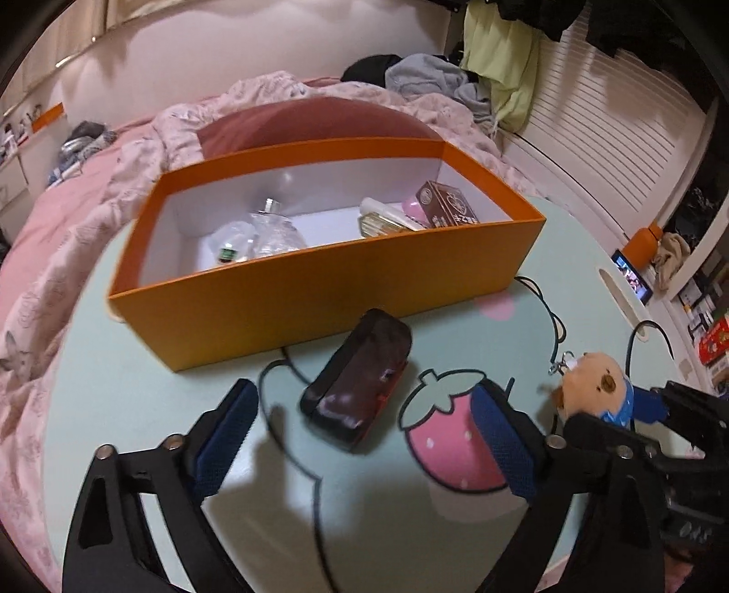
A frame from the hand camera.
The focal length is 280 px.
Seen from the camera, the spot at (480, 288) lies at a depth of 177mm.
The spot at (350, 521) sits 98mm from the camera.
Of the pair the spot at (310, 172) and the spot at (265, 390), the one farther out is the spot at (310, 172).
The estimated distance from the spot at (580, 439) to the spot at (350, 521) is 111mm.
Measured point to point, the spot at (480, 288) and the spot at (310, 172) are 153mm apart.
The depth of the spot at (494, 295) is 191mm.
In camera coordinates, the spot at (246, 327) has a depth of 125mm.
